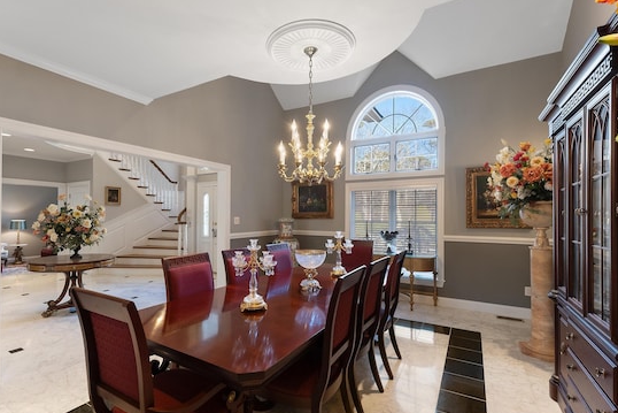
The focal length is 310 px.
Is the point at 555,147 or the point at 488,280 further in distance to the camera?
the point at 488,280

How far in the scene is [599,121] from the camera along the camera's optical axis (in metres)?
1.55

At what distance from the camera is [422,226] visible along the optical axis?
4737 millimetres

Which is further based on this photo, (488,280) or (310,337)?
(488,280)

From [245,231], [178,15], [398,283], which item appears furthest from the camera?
[245,231]

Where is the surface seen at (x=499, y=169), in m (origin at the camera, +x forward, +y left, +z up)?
(3.04, -1.77, 0.34)

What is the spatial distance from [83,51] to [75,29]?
0.28m

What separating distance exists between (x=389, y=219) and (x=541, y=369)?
2.64 m

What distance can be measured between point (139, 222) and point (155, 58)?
19.3 feet

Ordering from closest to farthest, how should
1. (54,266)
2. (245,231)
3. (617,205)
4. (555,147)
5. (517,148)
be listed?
(617,205) < (555,147) < (54,266) < (517,148) < (245,231)

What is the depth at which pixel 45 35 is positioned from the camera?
198cm

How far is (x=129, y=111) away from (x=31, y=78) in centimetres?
85

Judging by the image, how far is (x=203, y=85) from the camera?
4244 millimetres

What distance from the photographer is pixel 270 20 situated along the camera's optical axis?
6.75 feet

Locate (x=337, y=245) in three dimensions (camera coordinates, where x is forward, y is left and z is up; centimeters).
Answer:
(276, -24, -35)

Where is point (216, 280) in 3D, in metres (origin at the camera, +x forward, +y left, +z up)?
(4.86, 1.50, -1.19)

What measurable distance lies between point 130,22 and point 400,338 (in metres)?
3.58

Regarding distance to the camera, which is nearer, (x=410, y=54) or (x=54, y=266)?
(x=54, y=266)

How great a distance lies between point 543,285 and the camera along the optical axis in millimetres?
3014

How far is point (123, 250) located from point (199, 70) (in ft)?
19.0

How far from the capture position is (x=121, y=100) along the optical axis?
3111 mm

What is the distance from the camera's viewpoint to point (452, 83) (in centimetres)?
458

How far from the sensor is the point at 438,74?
4.60 meters
